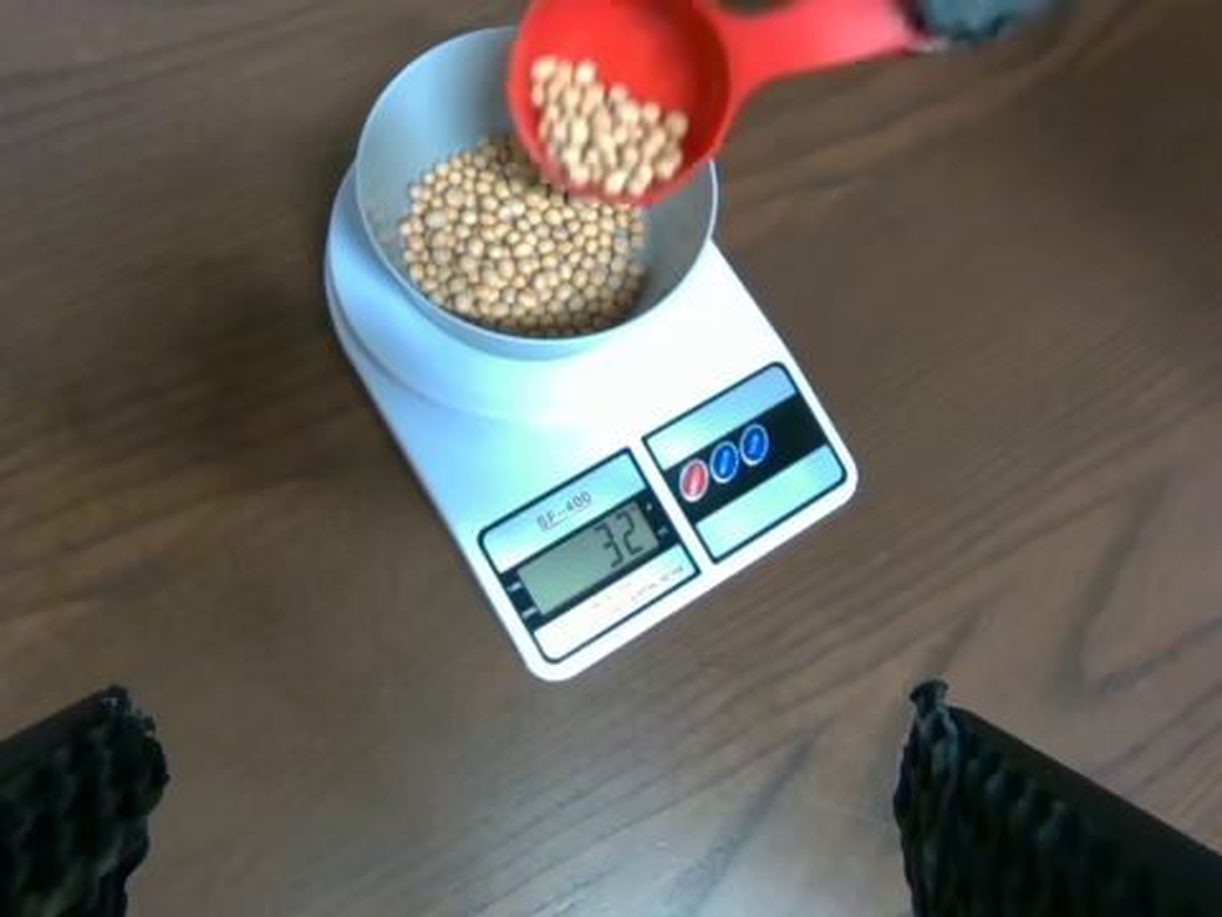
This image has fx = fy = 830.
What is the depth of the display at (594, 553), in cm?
31.4
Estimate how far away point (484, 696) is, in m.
0.308
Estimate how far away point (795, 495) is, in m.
0.323
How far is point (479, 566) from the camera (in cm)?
30.0
